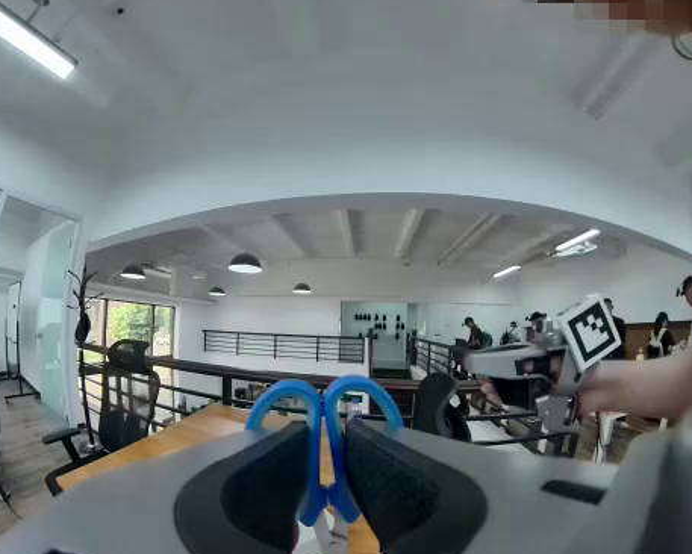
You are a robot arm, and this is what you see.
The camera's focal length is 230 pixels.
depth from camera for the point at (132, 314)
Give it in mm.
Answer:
Around 4312 millimeters.
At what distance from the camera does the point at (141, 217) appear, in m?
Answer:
1.638 meters.
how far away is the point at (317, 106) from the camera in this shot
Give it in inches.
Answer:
The camera is 63.6 inches from the point at (317, 106).
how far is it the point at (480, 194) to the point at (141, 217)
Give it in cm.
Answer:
The distance is about 273.4 centimeters.
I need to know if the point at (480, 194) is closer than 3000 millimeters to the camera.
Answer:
yep
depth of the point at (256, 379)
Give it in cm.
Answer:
The point at (256, 379) sits about 128.6 centimeters away.
